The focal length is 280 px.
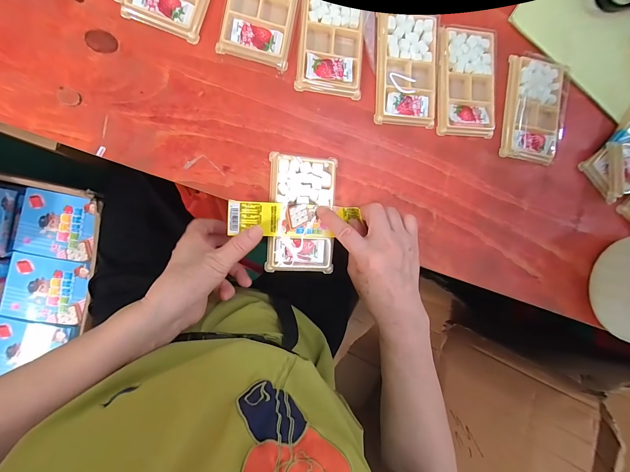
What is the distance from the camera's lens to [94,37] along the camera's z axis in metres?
0.299

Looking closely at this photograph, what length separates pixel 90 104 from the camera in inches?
11.85

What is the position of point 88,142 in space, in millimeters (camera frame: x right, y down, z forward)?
(-241, -100, 302)

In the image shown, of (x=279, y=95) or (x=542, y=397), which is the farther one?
(x=542, y=397)

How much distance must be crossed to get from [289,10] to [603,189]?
0.490 m

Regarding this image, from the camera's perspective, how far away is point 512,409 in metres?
0.542

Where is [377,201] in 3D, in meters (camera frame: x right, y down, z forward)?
(0.079, -0.044, 0.357)

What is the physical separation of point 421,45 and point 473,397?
67.7 centimetres

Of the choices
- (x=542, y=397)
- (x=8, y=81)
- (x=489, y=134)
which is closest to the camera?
(x=8, y=81)

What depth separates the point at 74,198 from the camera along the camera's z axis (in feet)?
2.067

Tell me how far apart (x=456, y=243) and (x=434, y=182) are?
0.279 feet

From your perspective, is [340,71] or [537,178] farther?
[537,178]

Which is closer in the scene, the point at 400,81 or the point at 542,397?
the point at 400,81

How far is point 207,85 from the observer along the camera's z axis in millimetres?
319

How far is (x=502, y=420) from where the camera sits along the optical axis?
55.4 centimetres

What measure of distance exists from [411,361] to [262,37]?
0.396 m

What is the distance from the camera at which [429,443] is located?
0.306 meters

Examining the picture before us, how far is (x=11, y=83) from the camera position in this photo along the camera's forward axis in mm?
288

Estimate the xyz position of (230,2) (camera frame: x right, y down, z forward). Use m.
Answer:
(-0.094, -0.261, 0.316)

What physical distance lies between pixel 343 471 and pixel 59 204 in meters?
0.755

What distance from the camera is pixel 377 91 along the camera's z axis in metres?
0.351

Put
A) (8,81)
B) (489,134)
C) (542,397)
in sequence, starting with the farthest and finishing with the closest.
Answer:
1. (542,397)
2. (489,134)
3. (8,81)

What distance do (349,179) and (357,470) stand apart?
0.945 feet
